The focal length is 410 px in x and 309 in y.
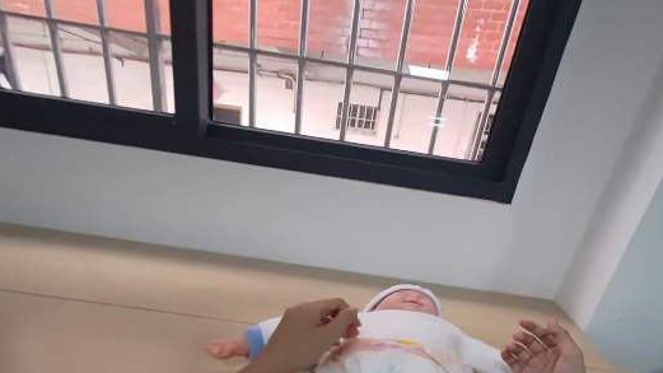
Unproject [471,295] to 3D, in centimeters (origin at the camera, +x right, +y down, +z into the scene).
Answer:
(33.3, 33.4, 90.9)

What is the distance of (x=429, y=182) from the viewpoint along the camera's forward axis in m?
0.925

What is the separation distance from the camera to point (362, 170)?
95.9 centimetres

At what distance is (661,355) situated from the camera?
655mm

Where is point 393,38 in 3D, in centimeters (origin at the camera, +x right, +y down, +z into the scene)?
(62.6, -169.1, 442.9)

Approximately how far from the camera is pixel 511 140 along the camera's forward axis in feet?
2.862

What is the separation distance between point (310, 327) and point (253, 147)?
71.9cm

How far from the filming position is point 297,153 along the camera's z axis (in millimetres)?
994

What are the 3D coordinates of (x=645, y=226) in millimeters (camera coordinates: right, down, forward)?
(561, 73, 651)

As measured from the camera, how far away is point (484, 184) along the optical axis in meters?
0.893

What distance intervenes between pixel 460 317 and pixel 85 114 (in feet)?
3.111

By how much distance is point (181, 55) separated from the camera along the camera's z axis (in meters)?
1.039

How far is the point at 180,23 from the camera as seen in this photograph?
1029mm

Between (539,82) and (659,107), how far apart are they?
0.228 meters

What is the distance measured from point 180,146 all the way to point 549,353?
2.984 feet

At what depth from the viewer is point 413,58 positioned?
4864mm
